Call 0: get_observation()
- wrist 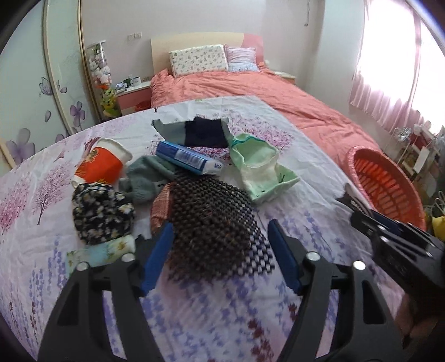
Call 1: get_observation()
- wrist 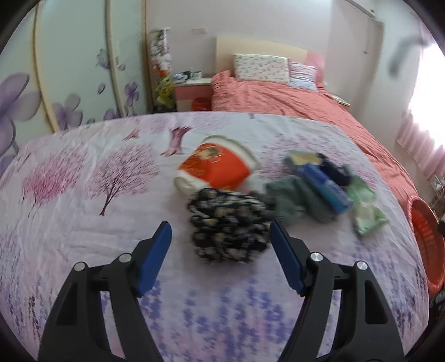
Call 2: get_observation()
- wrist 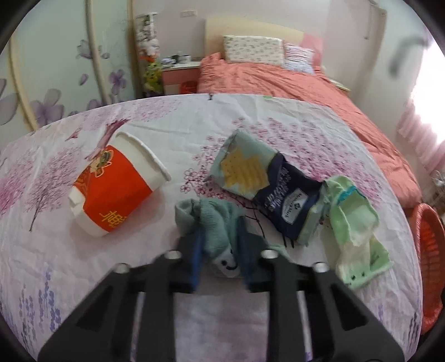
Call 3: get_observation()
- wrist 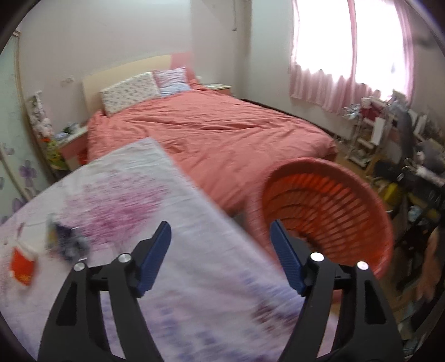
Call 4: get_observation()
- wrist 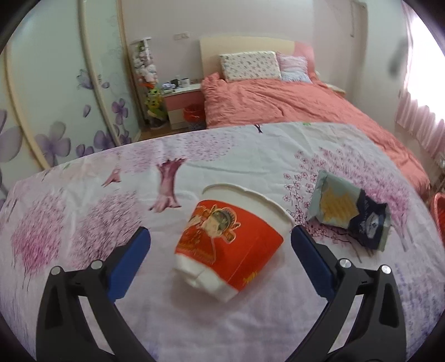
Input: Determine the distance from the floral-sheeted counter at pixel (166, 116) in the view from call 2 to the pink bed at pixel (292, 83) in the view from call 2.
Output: Roughly 1.320 m
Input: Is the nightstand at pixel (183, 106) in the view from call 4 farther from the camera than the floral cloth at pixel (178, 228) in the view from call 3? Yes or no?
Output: Yes
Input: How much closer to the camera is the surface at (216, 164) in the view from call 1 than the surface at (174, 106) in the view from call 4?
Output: 1.400 m
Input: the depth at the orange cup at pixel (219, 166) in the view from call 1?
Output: Roughly 0.180 m
